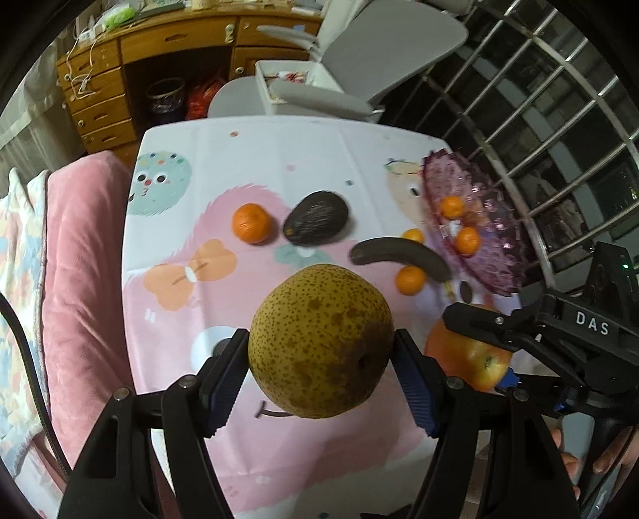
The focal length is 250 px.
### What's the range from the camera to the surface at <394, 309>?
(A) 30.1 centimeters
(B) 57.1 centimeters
(A)

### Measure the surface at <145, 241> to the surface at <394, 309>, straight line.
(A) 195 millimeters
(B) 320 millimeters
(B)

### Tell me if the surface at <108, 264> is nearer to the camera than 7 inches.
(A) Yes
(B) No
(B)

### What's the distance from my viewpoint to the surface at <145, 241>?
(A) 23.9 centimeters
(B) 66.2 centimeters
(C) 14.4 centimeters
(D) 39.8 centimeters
(A)

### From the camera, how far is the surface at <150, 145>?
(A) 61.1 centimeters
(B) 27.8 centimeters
(B)

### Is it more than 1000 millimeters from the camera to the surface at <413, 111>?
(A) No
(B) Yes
(A)

